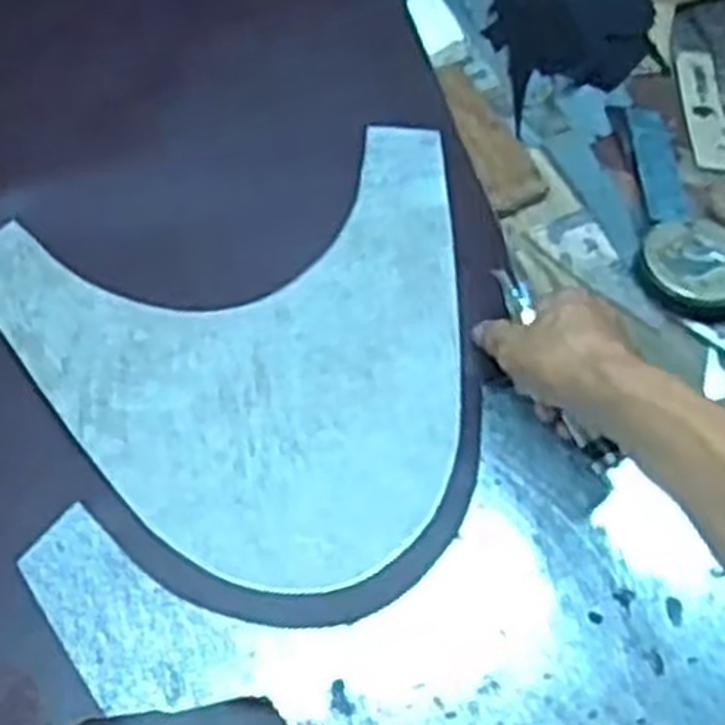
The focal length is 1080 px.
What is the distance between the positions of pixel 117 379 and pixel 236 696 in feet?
0.702

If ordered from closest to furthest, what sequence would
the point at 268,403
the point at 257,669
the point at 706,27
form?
1. the point at 257,669
2. the point at 268,403
3. the point at 706,27

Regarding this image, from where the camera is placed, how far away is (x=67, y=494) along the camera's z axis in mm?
639

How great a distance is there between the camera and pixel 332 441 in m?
0.667

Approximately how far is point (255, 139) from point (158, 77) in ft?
0.297

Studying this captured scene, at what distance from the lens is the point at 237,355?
700 mm

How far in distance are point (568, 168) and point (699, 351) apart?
0.580 feet

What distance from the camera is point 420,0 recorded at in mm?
868

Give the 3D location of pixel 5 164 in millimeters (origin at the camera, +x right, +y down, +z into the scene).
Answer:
(-257, -143, 755)

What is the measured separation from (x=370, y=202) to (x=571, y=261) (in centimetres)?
15.3

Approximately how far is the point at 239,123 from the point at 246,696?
1.374 feet

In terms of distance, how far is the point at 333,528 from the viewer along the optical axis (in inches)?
25.14

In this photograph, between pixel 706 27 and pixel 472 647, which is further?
pixel 706 27

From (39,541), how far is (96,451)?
0.214 ft

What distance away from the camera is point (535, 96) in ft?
2.857

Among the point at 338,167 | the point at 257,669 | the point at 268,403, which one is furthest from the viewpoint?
the point at 338,167

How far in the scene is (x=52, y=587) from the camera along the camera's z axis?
0.608 m

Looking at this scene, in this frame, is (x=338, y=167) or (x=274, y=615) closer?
(x=274, y=615)

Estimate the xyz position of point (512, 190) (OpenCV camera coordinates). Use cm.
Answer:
(10.8, -12.6, 80.2)

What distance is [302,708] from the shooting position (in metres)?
0.587

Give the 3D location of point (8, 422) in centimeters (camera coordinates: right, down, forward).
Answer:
(-22.2, 3.8, 65.8)

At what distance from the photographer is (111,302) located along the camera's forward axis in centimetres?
71.2

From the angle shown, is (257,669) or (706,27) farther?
(706,27)
